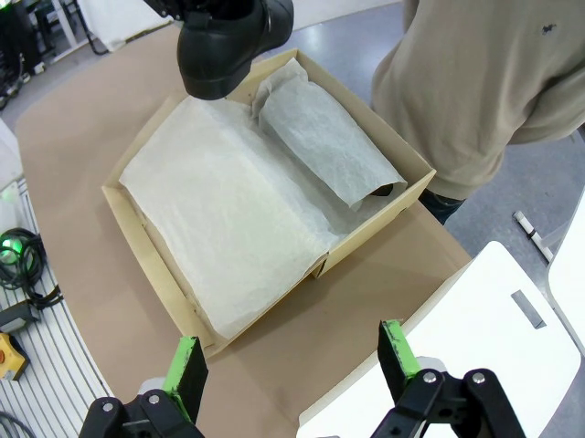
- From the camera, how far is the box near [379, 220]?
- It's 442 millimeters away.
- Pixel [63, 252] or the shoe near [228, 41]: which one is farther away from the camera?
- It's pixel [63, 252].
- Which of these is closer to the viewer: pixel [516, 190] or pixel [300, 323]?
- Pixel [300, 323] is the nearer one.
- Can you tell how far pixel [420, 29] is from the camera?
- I'd say 478 millimeters.
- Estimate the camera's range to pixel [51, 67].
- 2036 millimeters from the camera.
